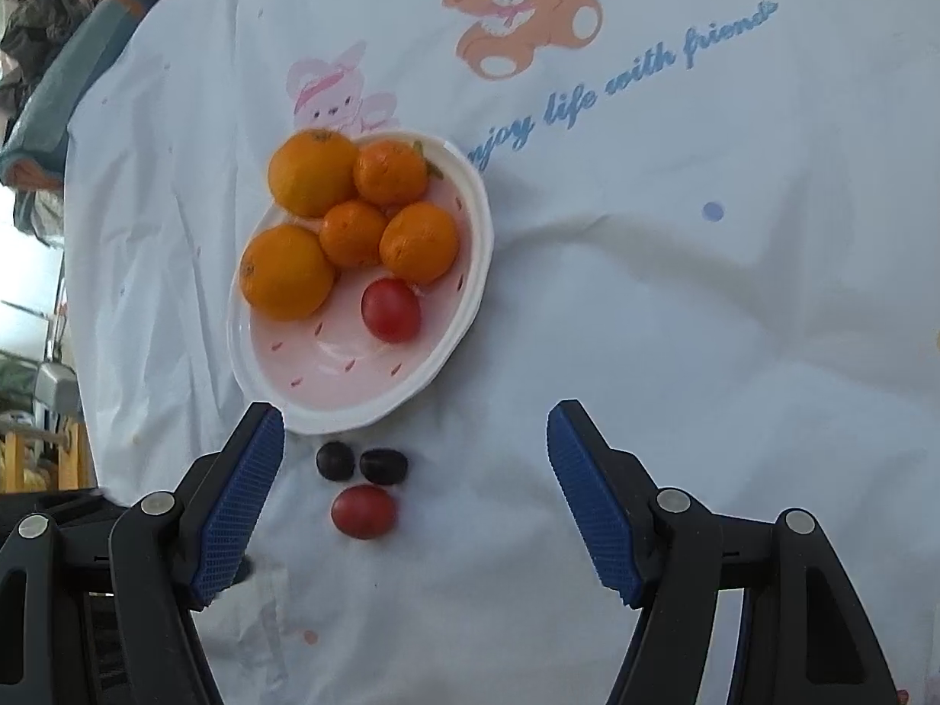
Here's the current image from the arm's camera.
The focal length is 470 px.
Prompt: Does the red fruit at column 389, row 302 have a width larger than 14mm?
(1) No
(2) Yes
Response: (2) Yes

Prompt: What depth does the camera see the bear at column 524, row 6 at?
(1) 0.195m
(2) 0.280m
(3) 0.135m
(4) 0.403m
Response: (2) 0.280m

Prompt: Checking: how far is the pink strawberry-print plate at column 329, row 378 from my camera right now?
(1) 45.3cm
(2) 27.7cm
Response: (2) 27.7cm

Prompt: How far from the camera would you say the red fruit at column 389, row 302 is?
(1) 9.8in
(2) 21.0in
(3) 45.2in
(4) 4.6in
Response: (1) 9.8in

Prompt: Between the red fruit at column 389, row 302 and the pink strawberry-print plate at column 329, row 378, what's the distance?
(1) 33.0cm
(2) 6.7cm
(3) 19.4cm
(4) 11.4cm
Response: (2) 6.7cm

